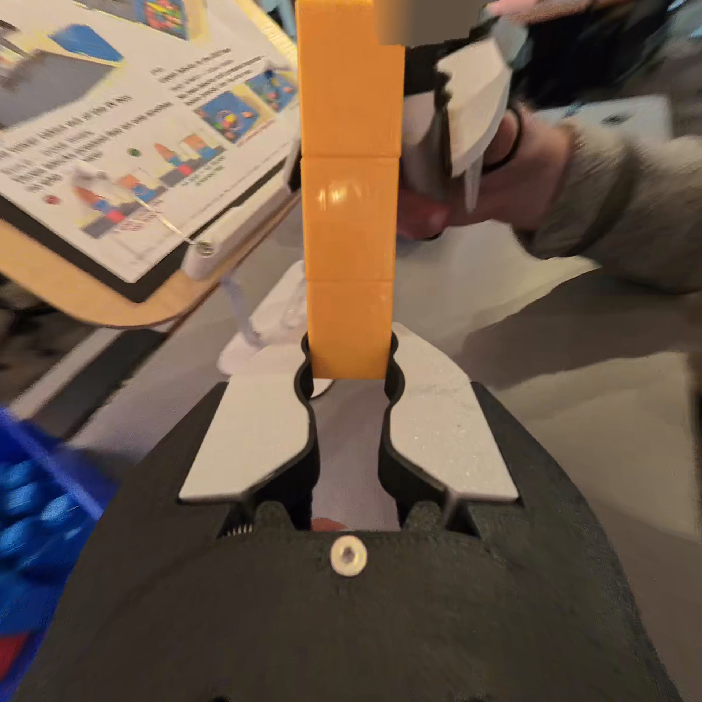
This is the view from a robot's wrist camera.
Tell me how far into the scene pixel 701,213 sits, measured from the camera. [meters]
0.219 meters
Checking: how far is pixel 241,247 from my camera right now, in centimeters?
22.8 centimeters
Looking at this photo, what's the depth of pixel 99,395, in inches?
16.1 inches
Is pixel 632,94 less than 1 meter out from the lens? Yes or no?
no
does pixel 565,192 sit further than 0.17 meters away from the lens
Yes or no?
yes
